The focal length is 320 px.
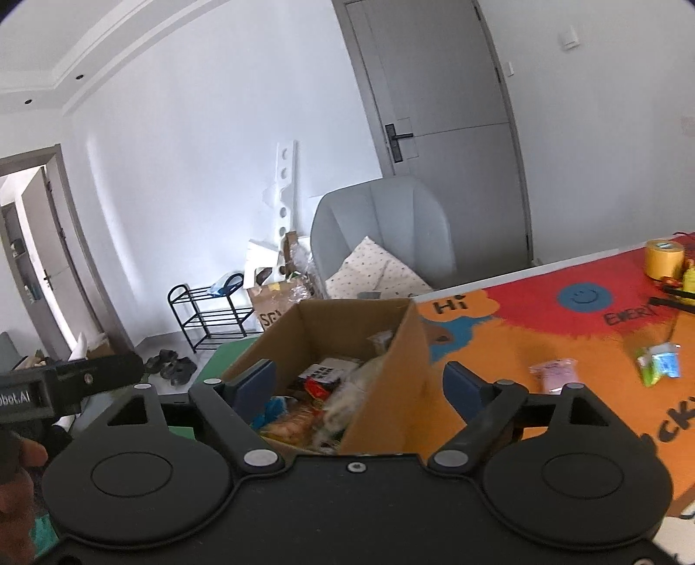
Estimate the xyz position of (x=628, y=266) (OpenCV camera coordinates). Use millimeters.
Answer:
(483, -38, 429)

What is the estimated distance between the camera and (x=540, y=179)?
4.967 ft

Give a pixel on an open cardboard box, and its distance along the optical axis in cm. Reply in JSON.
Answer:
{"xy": [390, 365], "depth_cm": 25.4}

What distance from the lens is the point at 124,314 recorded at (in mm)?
2264

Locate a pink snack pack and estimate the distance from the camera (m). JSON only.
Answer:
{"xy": [554, 374], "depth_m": 0.268}

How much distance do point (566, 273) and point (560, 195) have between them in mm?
1157

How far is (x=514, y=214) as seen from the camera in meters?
1.834

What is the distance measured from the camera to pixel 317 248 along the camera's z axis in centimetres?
106.1

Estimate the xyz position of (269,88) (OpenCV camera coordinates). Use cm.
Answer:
(-52.6, -119.0, 162.7)

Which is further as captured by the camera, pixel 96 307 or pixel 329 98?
pixel 96 307

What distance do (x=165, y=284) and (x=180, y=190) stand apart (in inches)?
29.60

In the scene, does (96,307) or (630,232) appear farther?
(96,307)

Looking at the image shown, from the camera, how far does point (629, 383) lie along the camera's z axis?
238mm

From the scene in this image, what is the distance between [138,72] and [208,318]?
1.977 metres

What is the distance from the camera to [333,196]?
43.93 inches

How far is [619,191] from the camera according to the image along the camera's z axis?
33.33 inches

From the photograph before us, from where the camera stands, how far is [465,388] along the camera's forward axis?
10.7cm

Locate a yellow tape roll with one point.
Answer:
(661, 257)

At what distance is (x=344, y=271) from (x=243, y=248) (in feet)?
3.998

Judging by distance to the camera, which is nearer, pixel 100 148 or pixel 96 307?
pixel 100 148

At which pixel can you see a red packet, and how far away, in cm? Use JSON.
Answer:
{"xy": [317, 387], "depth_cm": 32.3}
